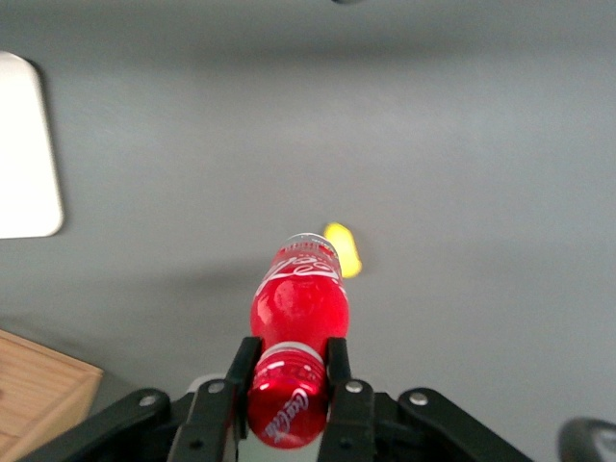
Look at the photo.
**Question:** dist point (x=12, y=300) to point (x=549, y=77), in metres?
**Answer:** I'd say 0.916 metres.

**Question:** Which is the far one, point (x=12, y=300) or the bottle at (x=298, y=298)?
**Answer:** Point (x=12, y=300) is further.

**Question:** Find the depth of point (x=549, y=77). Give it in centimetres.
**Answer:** About 55.8 centimetres.

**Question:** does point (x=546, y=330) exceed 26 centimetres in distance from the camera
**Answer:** Yes.

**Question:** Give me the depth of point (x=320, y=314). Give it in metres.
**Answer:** It's roughly 0.156 metres from the lens.

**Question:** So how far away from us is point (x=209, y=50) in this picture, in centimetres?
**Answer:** I'd estimate 53.6 centimetres.

